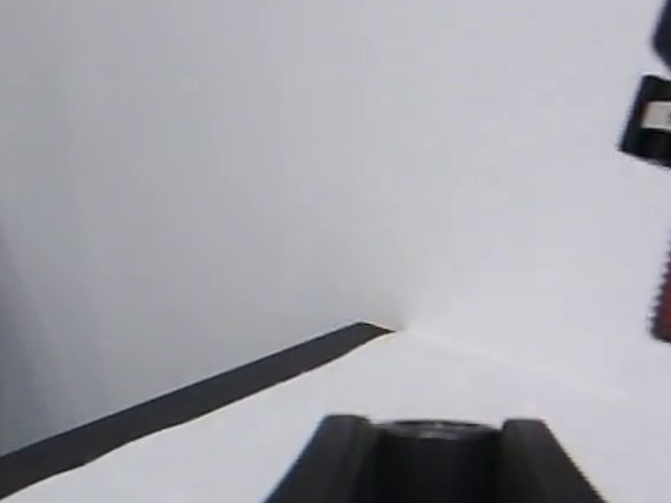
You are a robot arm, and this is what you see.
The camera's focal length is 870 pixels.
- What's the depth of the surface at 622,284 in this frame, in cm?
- It's 76.6 centimetres away.
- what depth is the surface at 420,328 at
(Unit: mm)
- The camera is 921 millimetres from the surface at 420,328.
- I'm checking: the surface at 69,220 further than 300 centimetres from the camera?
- No.
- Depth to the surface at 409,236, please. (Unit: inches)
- It's about 35.6 inches away.
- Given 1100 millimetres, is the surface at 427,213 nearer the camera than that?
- Yes.
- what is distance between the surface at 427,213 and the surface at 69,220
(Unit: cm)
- It's about 60.1 centimetres.
